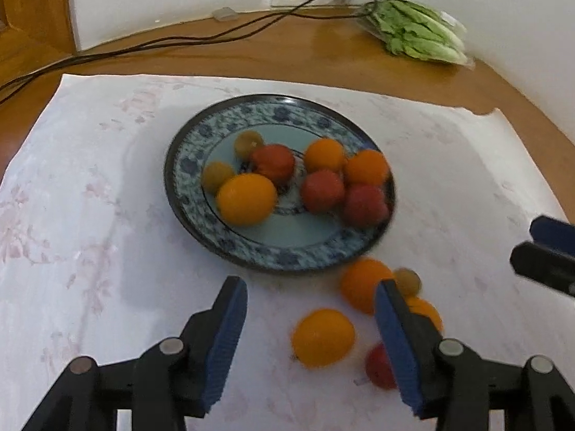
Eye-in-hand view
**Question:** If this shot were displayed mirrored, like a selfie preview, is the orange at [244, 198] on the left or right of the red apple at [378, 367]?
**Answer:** Right.

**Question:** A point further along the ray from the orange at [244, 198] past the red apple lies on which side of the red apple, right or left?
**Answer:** Right.

